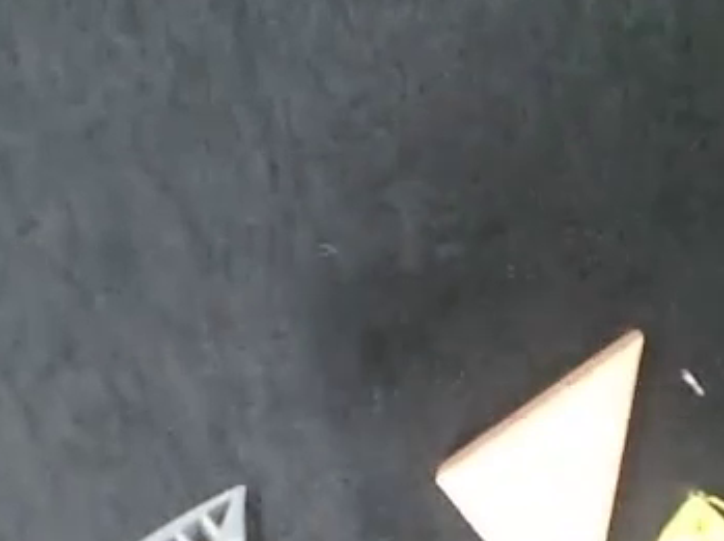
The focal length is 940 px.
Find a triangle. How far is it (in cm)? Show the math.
Pixel: (552, 488)
Edges: (442, 464), (615, 496)
Apparent span = √((615 - 442)² + (496 - 464)²) = 176 px
Physical span ≈ 2.5 cm
Distance = focal length · physical span / apparent span = 940 · 2.5 / 176 = 13.4 cm
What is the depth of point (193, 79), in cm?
13.5
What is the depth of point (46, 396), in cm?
15.1
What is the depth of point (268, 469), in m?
0.148
